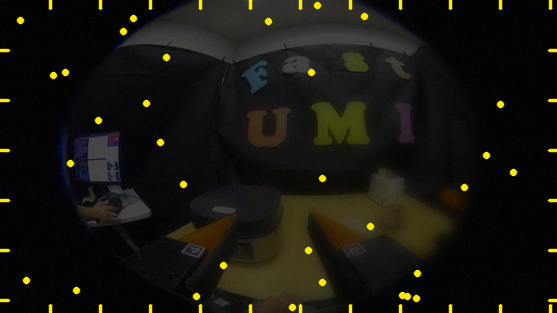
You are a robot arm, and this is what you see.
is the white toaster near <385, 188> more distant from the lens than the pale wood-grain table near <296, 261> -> Yes.
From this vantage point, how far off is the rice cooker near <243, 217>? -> 217 mm.
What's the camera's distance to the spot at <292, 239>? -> 365 mm.
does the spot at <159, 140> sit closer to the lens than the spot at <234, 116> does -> Yes.
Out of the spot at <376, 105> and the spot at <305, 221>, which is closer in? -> The spot at <305, 221>.
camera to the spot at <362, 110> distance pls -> 658 mm.
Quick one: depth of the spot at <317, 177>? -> 791 mm.
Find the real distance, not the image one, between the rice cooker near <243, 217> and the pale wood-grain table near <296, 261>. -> 211 mm.
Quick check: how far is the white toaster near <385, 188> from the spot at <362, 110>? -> 510 mm.
